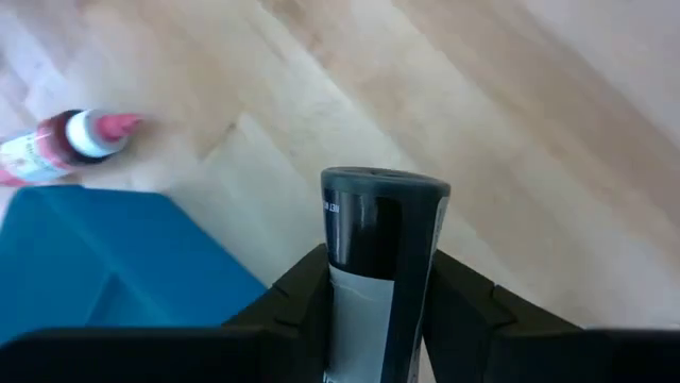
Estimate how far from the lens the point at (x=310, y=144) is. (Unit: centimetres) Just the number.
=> 18.3
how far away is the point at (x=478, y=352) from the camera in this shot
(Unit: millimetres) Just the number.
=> 64
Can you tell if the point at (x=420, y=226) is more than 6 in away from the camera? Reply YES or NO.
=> NO
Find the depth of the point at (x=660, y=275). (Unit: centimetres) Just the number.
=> 13.8
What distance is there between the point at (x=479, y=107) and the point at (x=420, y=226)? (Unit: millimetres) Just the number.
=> 96
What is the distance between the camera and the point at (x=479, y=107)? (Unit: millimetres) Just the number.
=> 154
